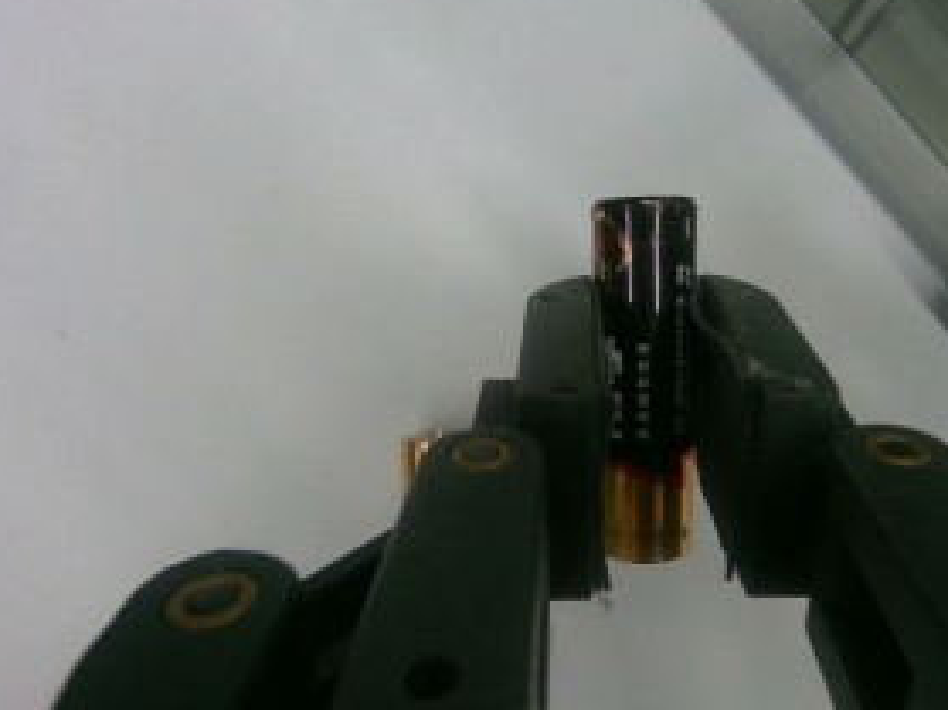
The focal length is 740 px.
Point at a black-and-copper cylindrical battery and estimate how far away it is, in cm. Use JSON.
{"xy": [643, 263], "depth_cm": 9.1}
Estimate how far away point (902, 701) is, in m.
0.065
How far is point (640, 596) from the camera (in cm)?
14.1
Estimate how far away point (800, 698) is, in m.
0.140
